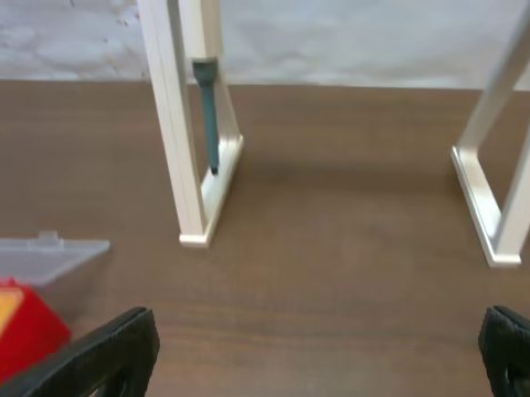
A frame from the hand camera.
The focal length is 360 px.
The tip box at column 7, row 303 — how far ahead of the fingertips along the approach axis? Answer in cm. -> Close to 9.5 centimetres.
fingertips—the white leg distance? Answer in cm. -> The gap is 22.1 centimetres.
Lateral offset, tool tip to the tip box? Answer in cm. -> Estimate: 20.2 centimetres left.
